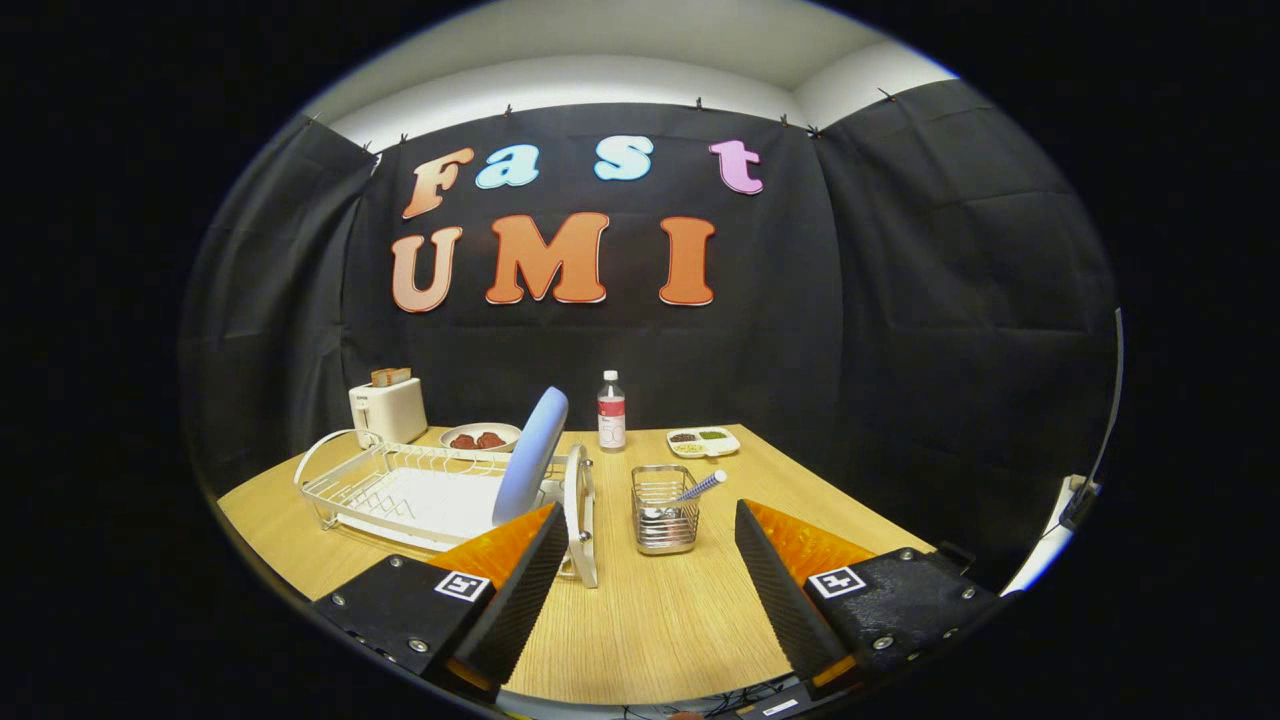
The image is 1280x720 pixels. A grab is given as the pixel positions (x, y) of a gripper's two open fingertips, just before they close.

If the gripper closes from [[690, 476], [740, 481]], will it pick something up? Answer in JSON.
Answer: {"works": false, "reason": "misses"}

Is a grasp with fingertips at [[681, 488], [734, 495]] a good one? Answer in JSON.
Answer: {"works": true}

